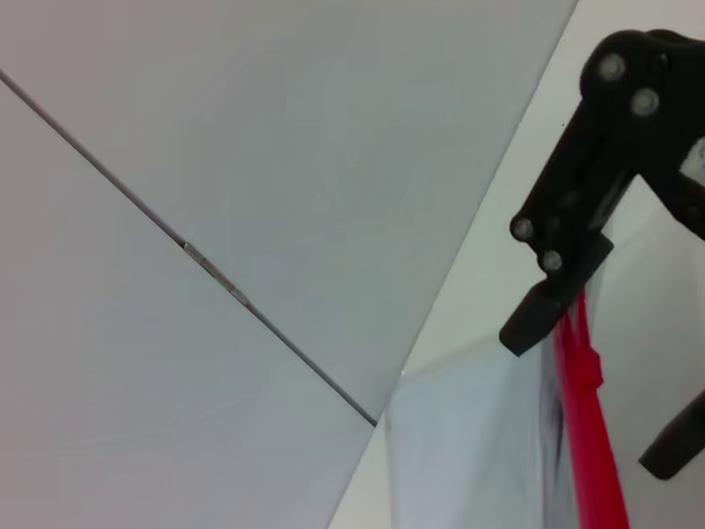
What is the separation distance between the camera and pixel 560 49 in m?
0.620

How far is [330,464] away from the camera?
0.442 m

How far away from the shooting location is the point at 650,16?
1.901 feet

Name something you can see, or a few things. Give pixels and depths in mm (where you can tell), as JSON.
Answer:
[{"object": "zipper", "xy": [603, 524]}, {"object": "bag", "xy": [469, 497], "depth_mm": 393}]

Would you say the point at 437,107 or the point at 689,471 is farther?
the point at 437,107

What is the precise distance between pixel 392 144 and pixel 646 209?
0.474 feet

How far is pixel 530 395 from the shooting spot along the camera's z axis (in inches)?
16.25

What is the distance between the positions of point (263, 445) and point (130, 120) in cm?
16.9

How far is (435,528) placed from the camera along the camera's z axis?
0.393 m

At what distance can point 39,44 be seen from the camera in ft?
1.087

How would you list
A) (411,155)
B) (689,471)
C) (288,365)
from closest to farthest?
(689,471), (288,365), (411,155)

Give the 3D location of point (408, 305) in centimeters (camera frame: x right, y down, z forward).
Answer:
(3.4, 2.5, 49.2)

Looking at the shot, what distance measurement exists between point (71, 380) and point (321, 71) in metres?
0.209

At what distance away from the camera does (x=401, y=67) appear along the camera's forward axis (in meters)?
0.492

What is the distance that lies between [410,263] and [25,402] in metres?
0.242

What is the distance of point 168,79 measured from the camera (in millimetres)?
374

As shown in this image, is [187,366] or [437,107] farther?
[437,107]

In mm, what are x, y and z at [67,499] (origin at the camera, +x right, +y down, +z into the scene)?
(-116, 96, 335)
